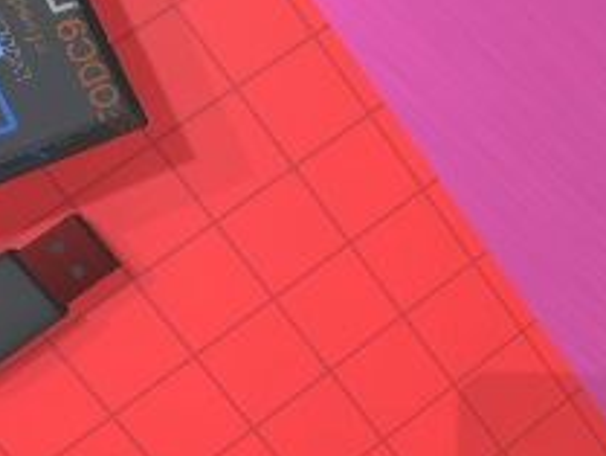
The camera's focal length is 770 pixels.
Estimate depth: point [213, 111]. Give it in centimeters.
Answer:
15.2cm.
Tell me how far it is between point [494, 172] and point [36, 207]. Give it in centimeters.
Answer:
About 8.7cm apart.
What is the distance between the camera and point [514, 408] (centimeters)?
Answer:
Somewhere near 15.6cm.
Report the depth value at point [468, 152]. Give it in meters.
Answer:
The depth is 0.155m.
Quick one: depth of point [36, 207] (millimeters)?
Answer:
It's roughly 152mm from the lens.
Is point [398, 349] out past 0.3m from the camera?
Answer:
no
